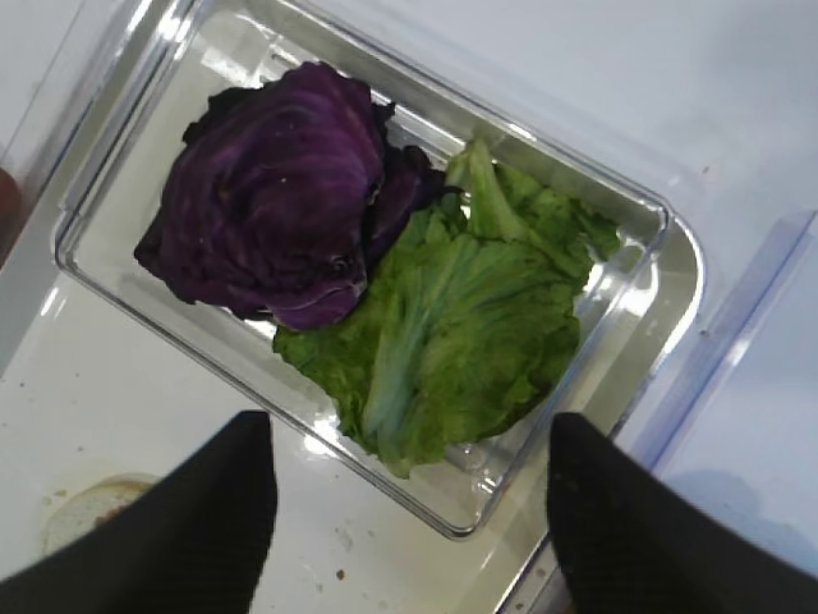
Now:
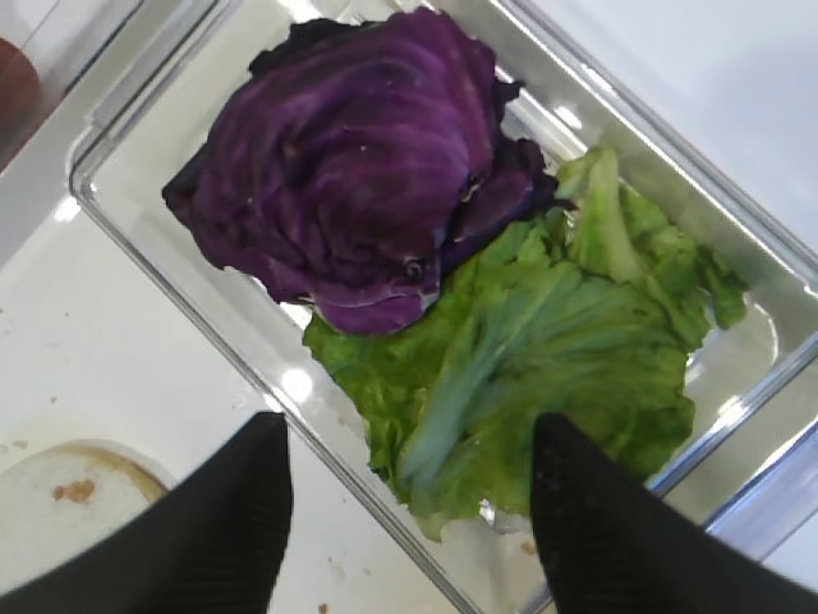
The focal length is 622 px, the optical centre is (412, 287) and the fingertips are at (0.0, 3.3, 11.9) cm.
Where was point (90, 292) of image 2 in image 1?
[92, 350]
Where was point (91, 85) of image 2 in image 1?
[60, 179]
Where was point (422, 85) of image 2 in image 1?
[317, 121]
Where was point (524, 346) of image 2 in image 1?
[445, 309]
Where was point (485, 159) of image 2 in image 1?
[377, 167]
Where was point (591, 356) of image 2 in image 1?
[498, 304]
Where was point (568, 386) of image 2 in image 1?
[485, 332]
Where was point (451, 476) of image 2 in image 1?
[411, 427]
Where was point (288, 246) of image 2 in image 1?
[239, 271]
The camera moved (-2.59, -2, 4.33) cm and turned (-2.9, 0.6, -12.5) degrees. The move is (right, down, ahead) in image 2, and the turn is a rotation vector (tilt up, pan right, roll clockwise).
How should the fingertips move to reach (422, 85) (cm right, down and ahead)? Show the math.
Same point in image 1: (317, 121)
Lens distortion: small
Without the rotation = (317, 121) rotated by (2.9, -0.6, 12.5) degrees = (351, 69)
Shift in x = 351 − 422 = -71 px
Pixels from centre = 351 − 412 = -61 px
Depth = (focal length × move right − pixels from centre × move ahead) ÷ shift = (622 × (-2.59) − (-61) × 4.33) ÷ (-71) = (-1610.98 − (-264.13)) ÷ (-71) = -1346.85 ÷ (-71) = 19.0 cm
Right of the camera = (x − centre x) × depth ÷ focal length = (422 − 412) × 19.0 ÷ 622 = 0.3 cm
Down from the camera = (y − centre y) × depth ÷ focal length = (85 − 287) × 19.0 ÷ 622 = -6.2 cm
Offset = (right, down, depth) − fingertips = (0.3, -6.2, 19.0) − (0.0, 3.3, 11.9) = (0.3, -9.5, 7.1) cm
Between the fingers? no
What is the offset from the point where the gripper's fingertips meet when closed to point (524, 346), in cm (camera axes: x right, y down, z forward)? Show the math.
Same point in image 1: (445, 309)
Lens distortion: small
Without the rotation = (445, 309) rotated by (2.9, -0.6, 12.5) degrees = (436, 284)
Shift in x = 436 − 524 = -88 px
Pixels from centre = 436 − 412 = 24 px
Depth = (focal length × move right − pixels from centre × move ahead) ÷ shift = (622 × (-2.59) − 24 × 4.33) ÷ (-88) = (-1610.98 − 103.92) ÷ (-88) = -1714.9 ÷ (-88) = 19.5 cm
Right of the camera = (x − centre x) × depth ÷ focal length = (524 − 412) × 19.5 ÷ 622 = 3.5 cm
Down from the camera = (y − centre y) × depth ÷ focal length = (346 − 287) × 19.5 ÷ 622 = 1.8 cm
Offset = (right, down, depth) − fingertips = (3.5, 1.8, 19.5) − (0.0, 3.3, 11.9) = (3.5, -1.5, 7.6) cm
Between the fingers? no
